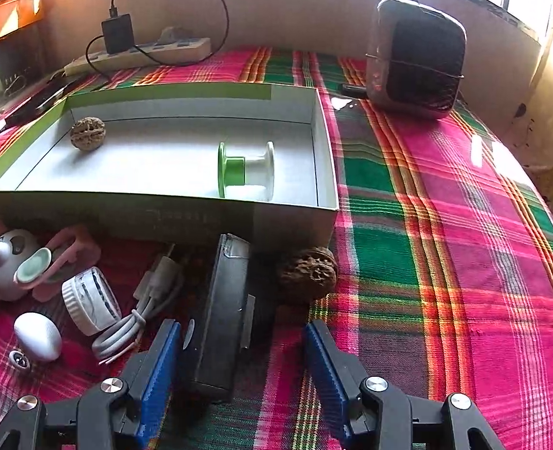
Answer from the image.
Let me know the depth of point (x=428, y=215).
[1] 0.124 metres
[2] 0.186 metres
2
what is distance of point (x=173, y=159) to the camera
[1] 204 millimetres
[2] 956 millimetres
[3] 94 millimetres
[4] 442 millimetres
1
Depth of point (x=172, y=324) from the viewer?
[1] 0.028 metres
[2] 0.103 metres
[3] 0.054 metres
2
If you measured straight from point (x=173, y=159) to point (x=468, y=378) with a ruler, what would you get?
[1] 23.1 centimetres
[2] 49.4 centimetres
1
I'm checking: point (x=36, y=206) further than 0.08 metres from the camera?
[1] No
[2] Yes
2
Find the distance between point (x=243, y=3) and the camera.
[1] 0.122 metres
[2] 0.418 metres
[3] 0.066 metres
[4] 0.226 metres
2
